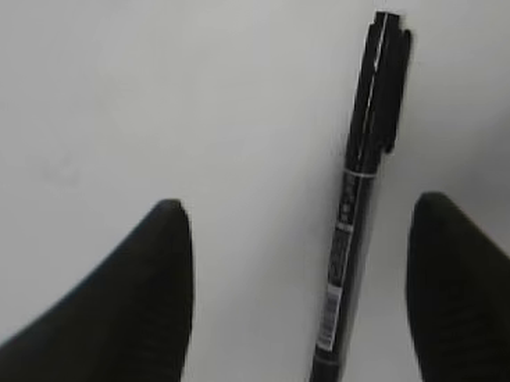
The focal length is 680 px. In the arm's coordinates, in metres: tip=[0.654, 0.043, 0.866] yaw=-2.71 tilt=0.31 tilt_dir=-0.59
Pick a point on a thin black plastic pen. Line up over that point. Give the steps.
Thin black plastic pen: at (359, 217)
Spot straight below the gripper: (344, 146)
Error right in the picture ≈ 0.004 m
Error up in the picture ≈ -0.022 m
Picture right, in the arm's axes = (cos(yaw), sin(yaw)) = (cos(-2.71), sin(-2.71)) = (-0.908, -0.418)
Picture up, in the arm's axes = (-sin(yaw), cos(yaw)) = (0.418, -0.908)
Move = error right · picture right + error up · picture up = 0.004 · (-0.908, -0.418) + (-0.022) · (0.418, -0.908) = (-0.013, 0.018) m
New position = tip + move = (0.654, 0.043) + (-0.013, 0.018) = (0.641, 0.061) m
Distance to move = √((-0.013)² + 0.018²) = 0.022 m
Lined up before the move (within 0.02 m)? 0.022 ≥ 0.02, so no
